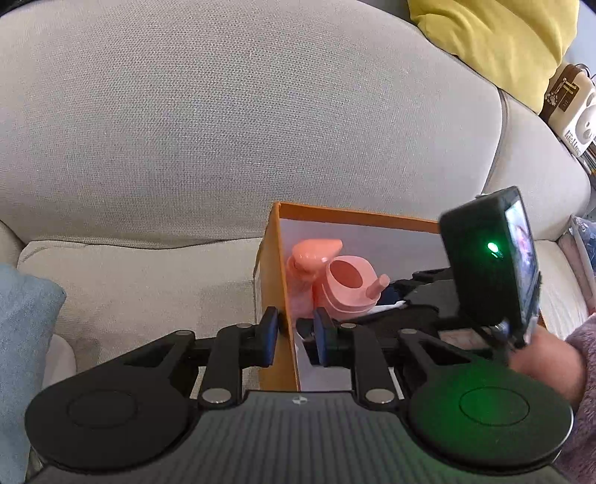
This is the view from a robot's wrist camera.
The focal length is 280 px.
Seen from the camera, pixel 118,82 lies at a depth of 21.8 centimetres.
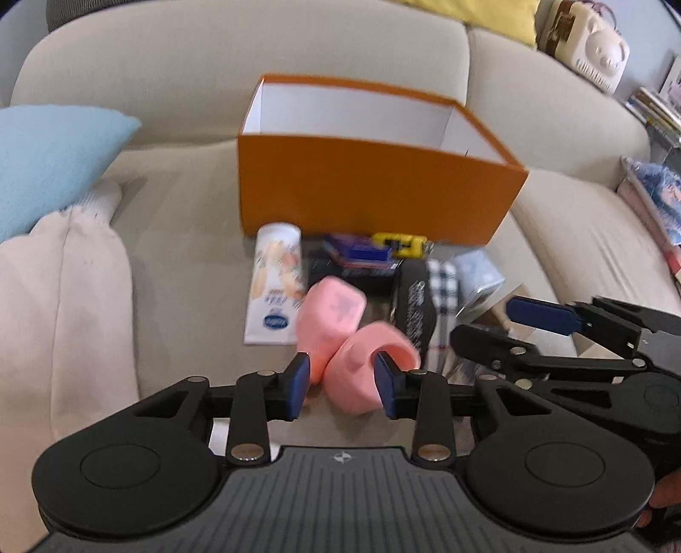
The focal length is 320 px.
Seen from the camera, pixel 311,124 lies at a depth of 40.9 centimetres.
